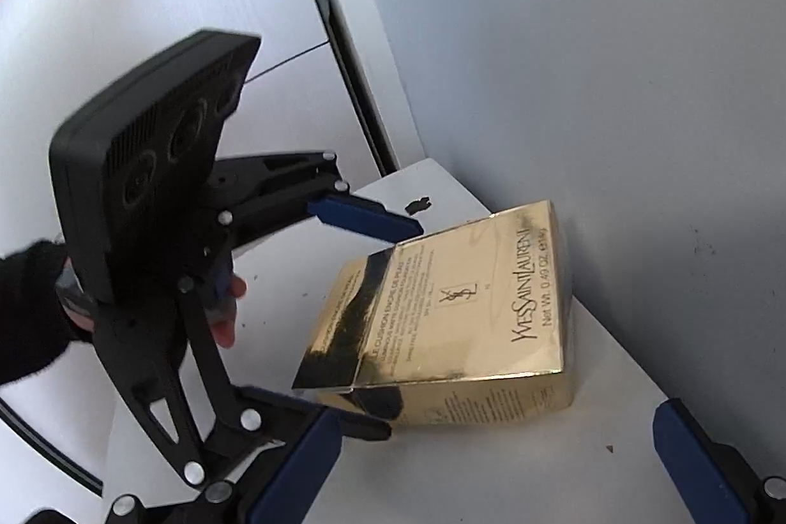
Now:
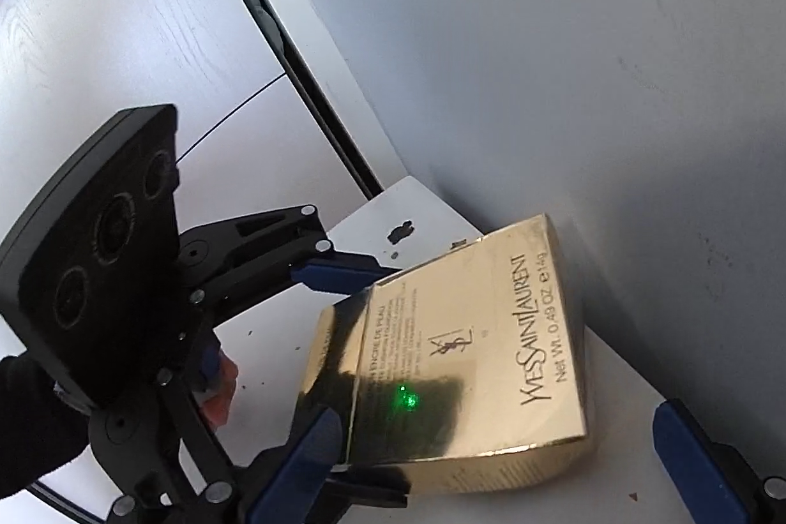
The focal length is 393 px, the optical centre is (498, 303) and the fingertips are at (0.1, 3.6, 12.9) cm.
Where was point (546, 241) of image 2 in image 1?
[548, 223]
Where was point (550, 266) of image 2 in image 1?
[549, 243]
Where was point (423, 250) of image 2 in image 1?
[438, 221]
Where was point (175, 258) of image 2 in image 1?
[205, 182]
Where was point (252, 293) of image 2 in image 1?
[271, 222]
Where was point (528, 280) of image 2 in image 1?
[529, 251]
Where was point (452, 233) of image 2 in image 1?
[465, 211]
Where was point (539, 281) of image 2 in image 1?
[538, 253]
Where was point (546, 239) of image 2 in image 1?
[548, 221]
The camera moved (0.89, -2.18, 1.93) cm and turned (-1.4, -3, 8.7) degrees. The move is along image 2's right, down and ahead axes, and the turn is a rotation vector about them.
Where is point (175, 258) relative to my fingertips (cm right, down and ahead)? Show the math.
In image 1: (205, 182)
Lens distortion: too large to triangulate
Estimated depth ≈ 12.6 cm
Right of the camera ≈ -14.0 cm
Down from the camera ≈ -2.0 cm
From the fingertips = (right, down, depth) − fingertips = (-14.0, -2.0, 12.6) − (0.1, 3.6, 12.9) = (-14.1, -5.6, -0.3) cm
Between the fingers? no
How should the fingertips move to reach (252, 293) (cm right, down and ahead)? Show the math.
In image 1: (271, 222)
Lens distortion: too large to triangulate
Estimated depth ≈ 13.9 cm
Right of the camera ≈ -10.1 cm
Down from the camera ≈ -0.4 cm
From the fingertips = (right, down, depth) − fingertips = (-10.1, -0.4, 13.9) − (0.1, 3.6, 12.9) = (-10.2, -4.0, 1.0) cm
Between the fingers? no
